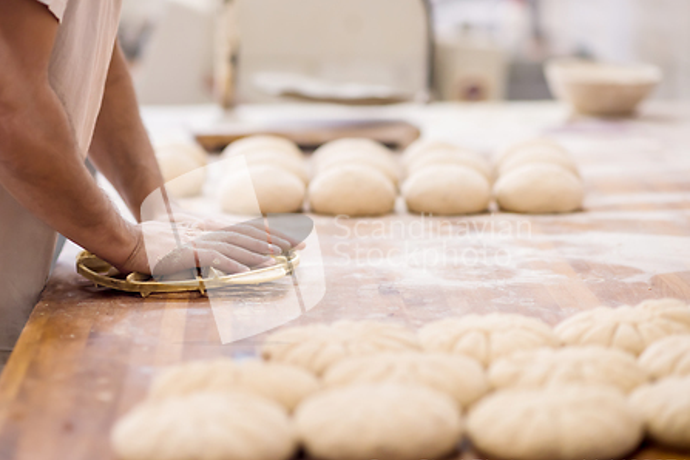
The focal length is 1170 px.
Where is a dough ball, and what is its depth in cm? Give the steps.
Pixel: (554, 425)
Edges: (465, 426), (641, 425)
Span in the image = √((641 - 465)² + (426 - 425)²) = 176 px
Physical span ≈ 14.9 cm
Depth = focal length · physical span / span in the image = 1170 · 14.9 / 176 = 99.1 cm
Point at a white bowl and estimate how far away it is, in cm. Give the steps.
Pixel: (601, 85)
Edges: (545, 77), (653, 87)
Span in the image = √((653 - 545)² + (87 - 77)²) = 108 px
Physical span ≈ 24.2 cm
Depth = focal length · physical span / span in the image = 1170 · 24.2 / 108 = 262.2 cm
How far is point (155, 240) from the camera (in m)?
1.331
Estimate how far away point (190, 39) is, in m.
3.298
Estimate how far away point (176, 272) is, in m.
1.336
